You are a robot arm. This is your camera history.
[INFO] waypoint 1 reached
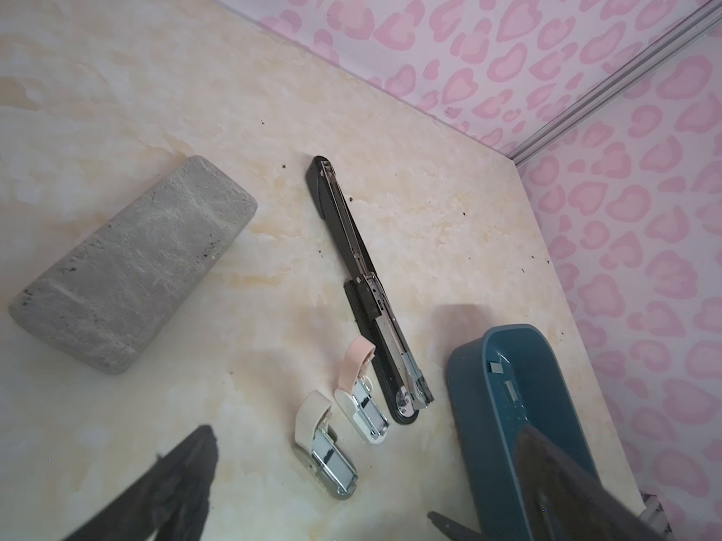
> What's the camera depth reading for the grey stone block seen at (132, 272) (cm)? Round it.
approx. 20cm
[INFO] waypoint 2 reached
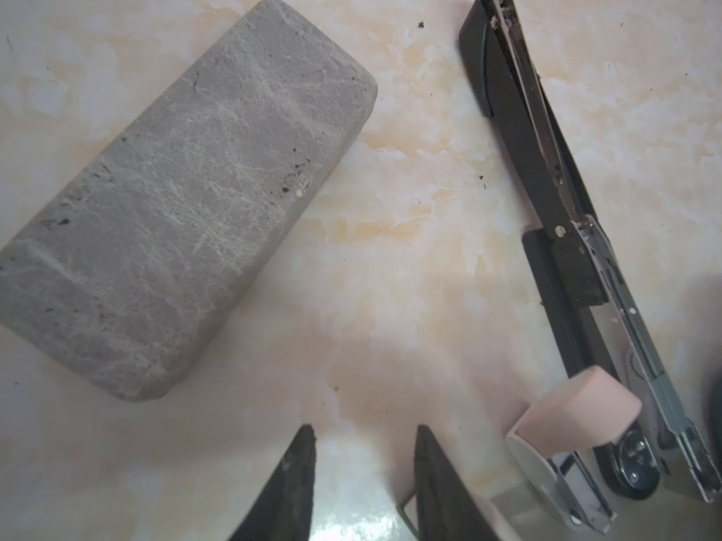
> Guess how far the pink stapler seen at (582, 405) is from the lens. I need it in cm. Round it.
approx. 10cm
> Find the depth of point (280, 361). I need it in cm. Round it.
approx. 14cm
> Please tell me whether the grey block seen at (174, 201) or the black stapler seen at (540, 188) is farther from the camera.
the black stapler
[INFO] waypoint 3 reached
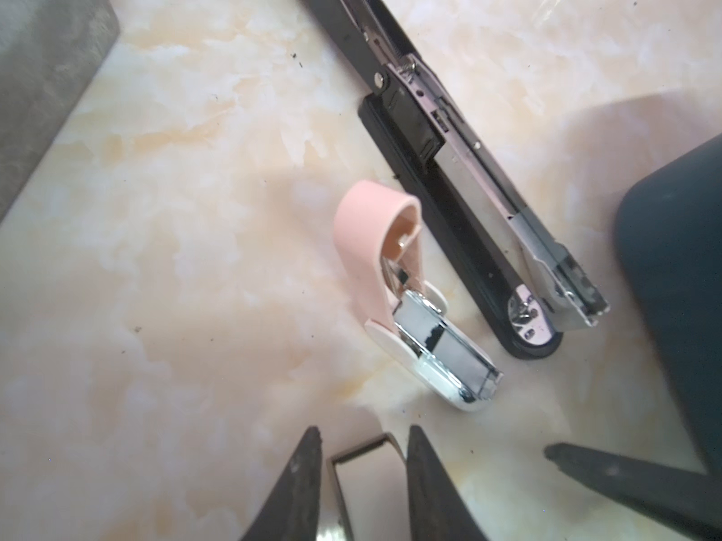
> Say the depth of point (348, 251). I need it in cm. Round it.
approx. 8cm
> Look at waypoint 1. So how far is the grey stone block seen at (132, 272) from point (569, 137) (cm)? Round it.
approx. 88cm
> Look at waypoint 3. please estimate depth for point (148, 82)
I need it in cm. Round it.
approx. 14cm
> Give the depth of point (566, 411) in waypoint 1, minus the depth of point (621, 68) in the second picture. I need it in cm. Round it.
15cm
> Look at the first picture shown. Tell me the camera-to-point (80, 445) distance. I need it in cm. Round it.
approx. 19cm
